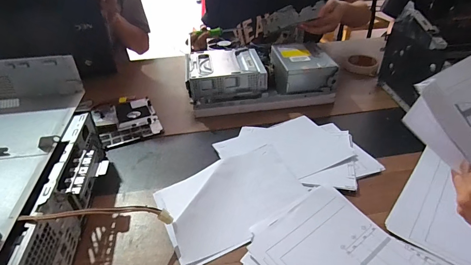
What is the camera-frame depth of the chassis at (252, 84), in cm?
70.3
